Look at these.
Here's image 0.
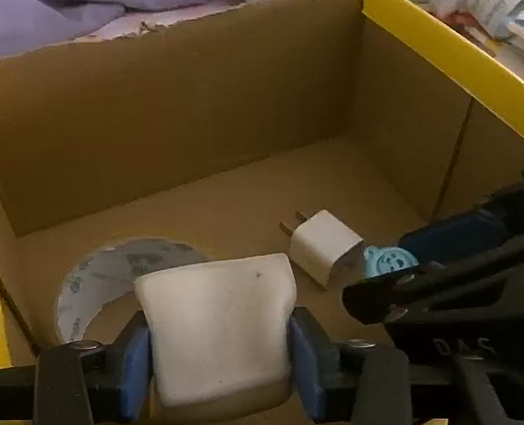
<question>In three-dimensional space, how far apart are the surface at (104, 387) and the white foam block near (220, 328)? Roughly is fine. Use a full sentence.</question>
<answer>The surface at (104, 387) and the white foam block near (220, 328) sit about 5 cm from each other.</answer>
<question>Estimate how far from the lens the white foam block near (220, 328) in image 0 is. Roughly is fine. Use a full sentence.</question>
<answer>Looking through the camera, the white foam block near (220, 328) in image 0 is about 14 cm away.</answer>
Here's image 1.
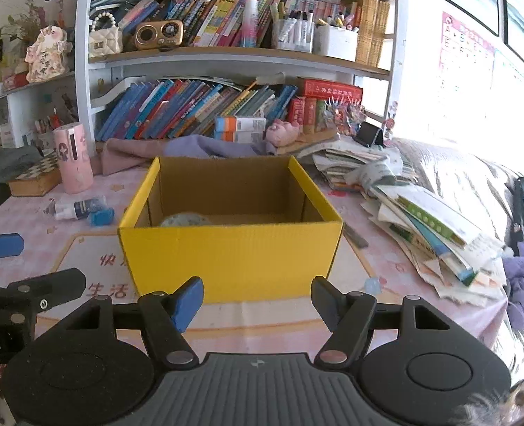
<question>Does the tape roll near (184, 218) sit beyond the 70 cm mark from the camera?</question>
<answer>No.</answer>
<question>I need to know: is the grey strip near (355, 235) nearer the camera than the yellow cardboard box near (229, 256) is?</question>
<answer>No.</answer>
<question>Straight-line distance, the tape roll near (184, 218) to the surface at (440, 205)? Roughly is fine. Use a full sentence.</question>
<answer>Measured point to point, the tape roll near (184, 218) and the surface at (440, 205) are 51 cm apart.</answer>
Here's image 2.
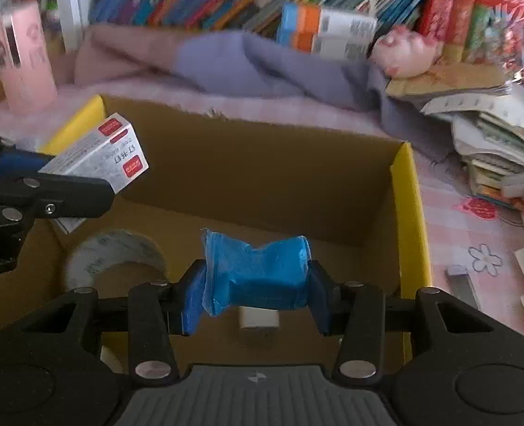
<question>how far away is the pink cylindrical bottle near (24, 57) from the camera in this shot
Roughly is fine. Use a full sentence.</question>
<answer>In camera coordinates, the pink cylindrical bottle near (24, 57) has a depth of 36 cm.</answer>
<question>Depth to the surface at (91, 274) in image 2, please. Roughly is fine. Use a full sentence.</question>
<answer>From where the picture was taken, the surface at (91, 274) in image 2 is about 25 cm away.</answer>
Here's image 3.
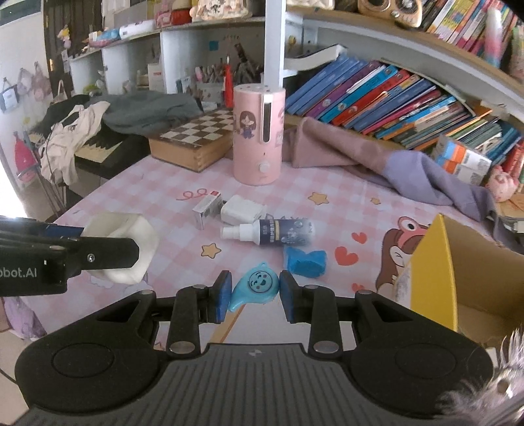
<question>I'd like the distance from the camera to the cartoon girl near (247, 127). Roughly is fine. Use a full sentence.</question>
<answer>The distance between the camera and the cartoon girl near (247, 127) comes out to 35 cm.</answer>
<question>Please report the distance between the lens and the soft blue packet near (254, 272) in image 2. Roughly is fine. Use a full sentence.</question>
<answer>The distance from the camera to the soft blue packet near (254, 272) in image 2 is 13 cm.</answer>
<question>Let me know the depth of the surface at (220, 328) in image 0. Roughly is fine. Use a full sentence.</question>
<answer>The surface at (220, 328) in image 0 is at a depth of 14 cm.</answer>
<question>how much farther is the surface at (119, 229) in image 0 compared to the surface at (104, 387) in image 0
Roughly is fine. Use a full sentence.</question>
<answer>Along the depth axis, the surface at (119, 229) in image 0 lies beyond the surface at (104, 387) in image 0 by 21 cm.</answer>
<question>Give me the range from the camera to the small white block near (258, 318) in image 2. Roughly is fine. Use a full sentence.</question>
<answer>The camera is separated from the small white block near (258, 318) in image 2 by 23 cm.</answer>
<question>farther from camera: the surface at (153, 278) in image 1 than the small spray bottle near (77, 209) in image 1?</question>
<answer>No.</answer>
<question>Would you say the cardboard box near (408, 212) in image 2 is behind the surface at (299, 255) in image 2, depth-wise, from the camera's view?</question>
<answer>Yes.</answer>
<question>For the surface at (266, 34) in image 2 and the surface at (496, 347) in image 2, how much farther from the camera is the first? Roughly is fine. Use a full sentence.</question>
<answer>From the viewpoint, the surface at (266, 34) in image 2 is farther than the surface at (496, 347) in image 2 by approximately 48 cm.</answer>
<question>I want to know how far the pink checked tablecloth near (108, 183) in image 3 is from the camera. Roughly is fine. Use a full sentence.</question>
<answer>The z-distance from the camera to the pink checked tablecloth near (108, 183) in image 3 is 42 cm.</answer>
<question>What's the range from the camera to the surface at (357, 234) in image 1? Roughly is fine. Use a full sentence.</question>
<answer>The photo places the surface at (357, 234) in image 1 at a depth of 46 cm.</answer>
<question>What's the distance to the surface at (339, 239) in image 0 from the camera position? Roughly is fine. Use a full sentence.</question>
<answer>The surface at (339, 239) in image 0 appears at a camera distance of 27 cm.</answer>
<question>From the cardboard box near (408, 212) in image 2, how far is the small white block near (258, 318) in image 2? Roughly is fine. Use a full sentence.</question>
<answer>Taking depth into account, the cardboard box near (408, 212) in image 2 and the small white block near (258, 318) in image 2 are 12 cm apart.</answer>
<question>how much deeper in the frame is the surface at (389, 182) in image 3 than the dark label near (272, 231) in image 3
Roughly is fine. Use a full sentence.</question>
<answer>The front-to-back separation from the dark label near (272, 231) in image 3 back to the surface at (389, 182) in image 3 is 13 cm.</answer>
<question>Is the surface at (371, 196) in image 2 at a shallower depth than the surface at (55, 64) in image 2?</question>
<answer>Yes.</answer>
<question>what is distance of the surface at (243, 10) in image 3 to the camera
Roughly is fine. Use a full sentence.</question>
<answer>The z-distance from the camera to the surface at (243, 10) in image 3 is 41 cm.</answer>
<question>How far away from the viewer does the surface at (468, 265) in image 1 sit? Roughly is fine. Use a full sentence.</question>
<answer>The surface at (468, 265) in image 1 is at a depth of 32 cm.</answer>
